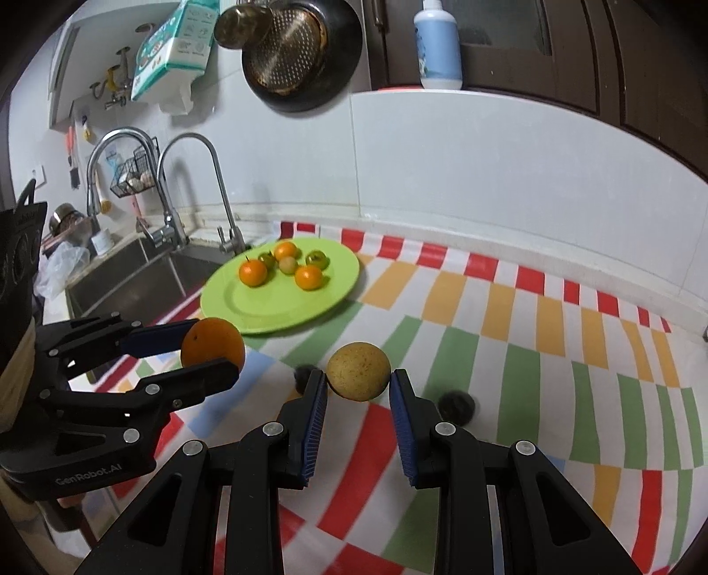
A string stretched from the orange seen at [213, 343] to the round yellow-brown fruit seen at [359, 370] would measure 86 mm.
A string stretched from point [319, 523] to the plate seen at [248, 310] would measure 255 mm.
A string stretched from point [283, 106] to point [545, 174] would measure 400 mm.
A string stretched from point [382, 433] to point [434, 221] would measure 306 mm.
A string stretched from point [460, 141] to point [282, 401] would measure 365 mm.
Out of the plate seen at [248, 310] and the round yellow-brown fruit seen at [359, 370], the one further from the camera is the plate.
